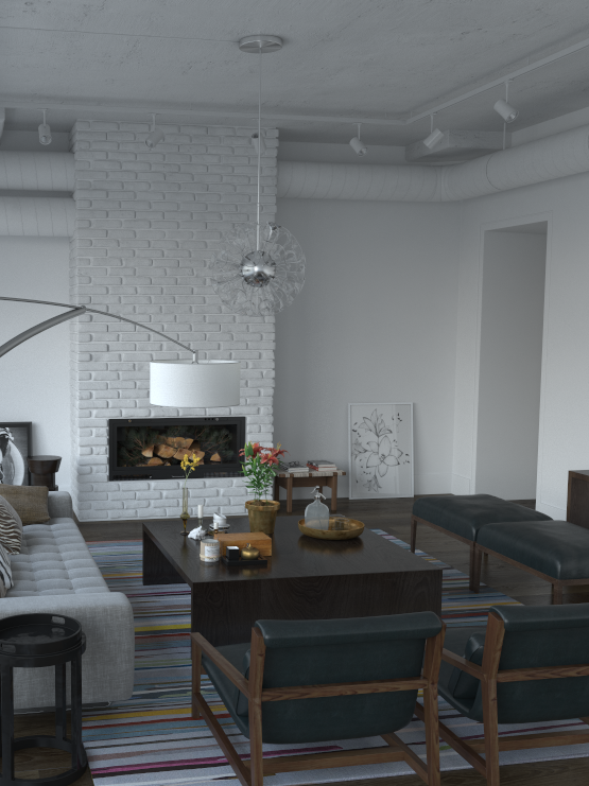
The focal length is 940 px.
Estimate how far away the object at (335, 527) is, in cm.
552.1
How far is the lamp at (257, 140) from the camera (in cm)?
698.9
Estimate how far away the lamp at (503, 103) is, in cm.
587.1
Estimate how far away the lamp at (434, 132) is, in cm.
680.9
